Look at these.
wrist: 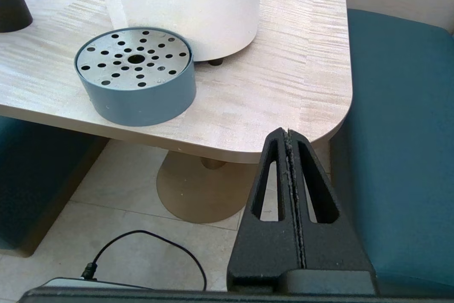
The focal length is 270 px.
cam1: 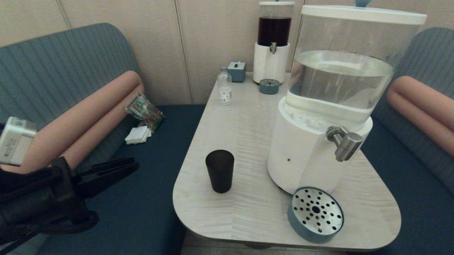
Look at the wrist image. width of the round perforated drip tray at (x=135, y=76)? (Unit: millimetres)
113 millimeters
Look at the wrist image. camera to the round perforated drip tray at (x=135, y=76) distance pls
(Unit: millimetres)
280 millimeters
